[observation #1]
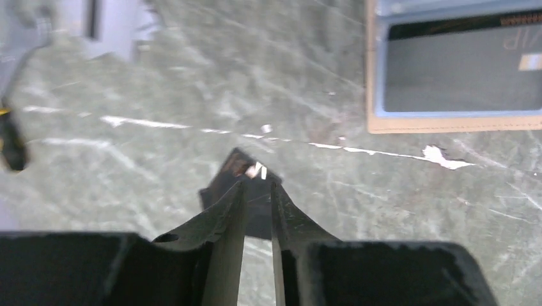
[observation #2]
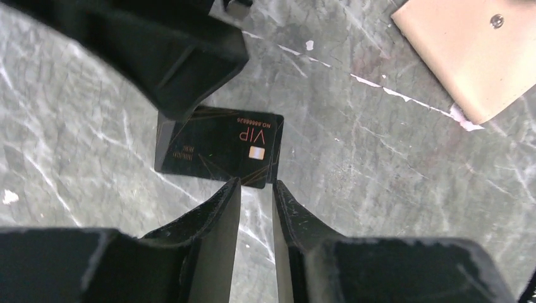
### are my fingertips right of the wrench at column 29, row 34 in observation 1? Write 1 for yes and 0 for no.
1

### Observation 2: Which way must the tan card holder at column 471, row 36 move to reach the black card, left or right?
left

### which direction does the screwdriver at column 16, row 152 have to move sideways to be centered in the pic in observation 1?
right

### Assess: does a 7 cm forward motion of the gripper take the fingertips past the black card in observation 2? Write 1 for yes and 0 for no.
1

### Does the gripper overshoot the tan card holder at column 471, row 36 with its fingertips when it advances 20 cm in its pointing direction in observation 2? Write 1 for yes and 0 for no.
1

